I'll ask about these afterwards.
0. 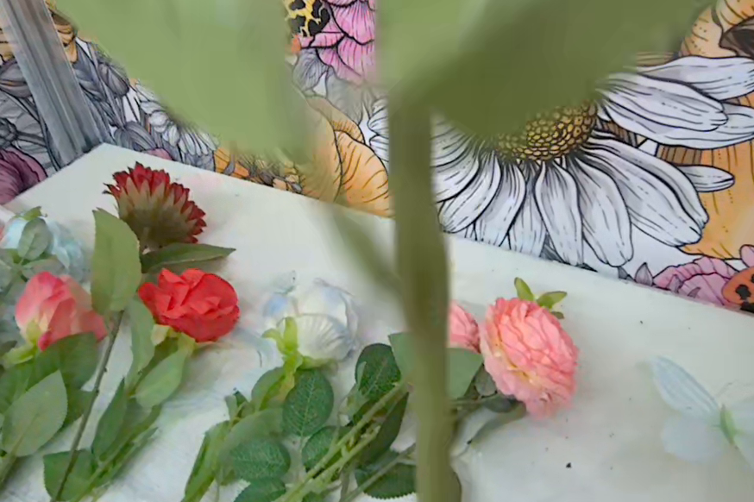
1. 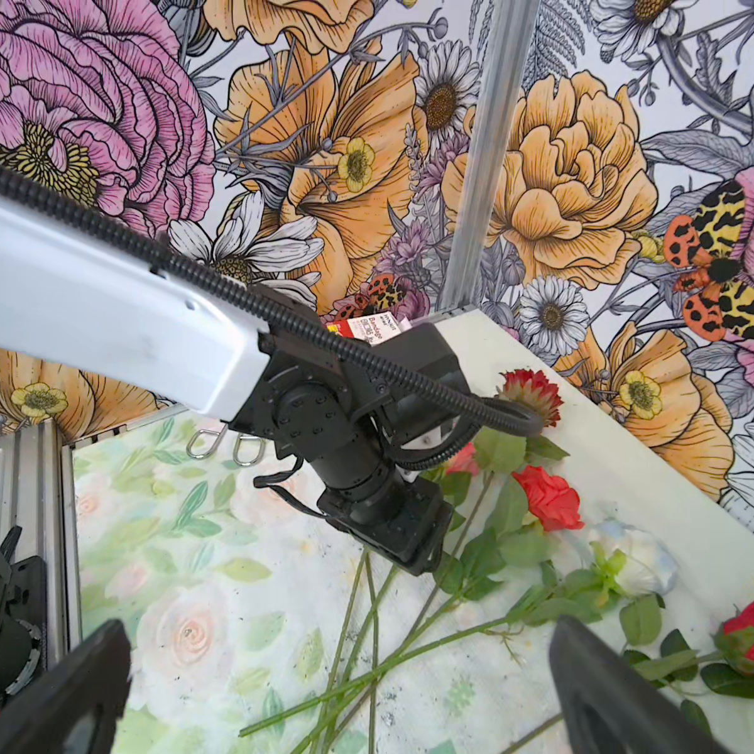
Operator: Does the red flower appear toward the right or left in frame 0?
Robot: Left.
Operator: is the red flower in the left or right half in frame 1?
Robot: Right.
